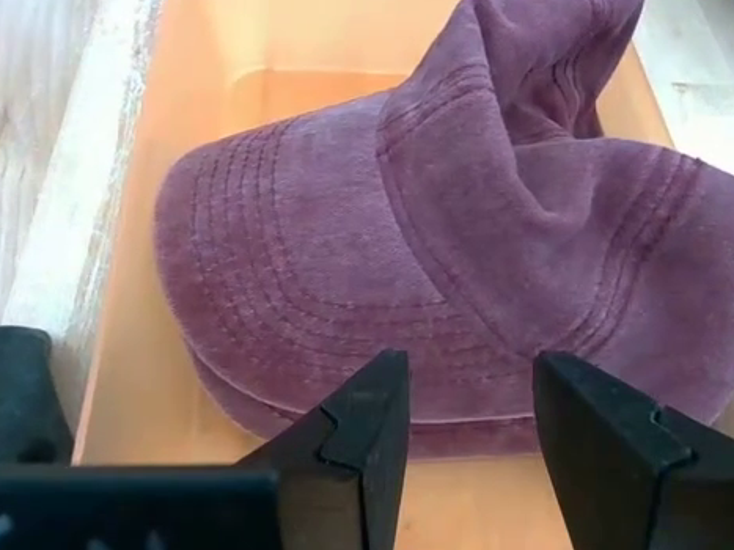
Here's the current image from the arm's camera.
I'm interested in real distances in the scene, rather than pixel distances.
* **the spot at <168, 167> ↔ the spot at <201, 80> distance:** 2.6 inches
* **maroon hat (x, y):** <483, 242>
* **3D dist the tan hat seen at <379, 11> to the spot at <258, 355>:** not in view
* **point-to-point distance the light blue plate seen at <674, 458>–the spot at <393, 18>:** not in frame
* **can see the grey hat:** N
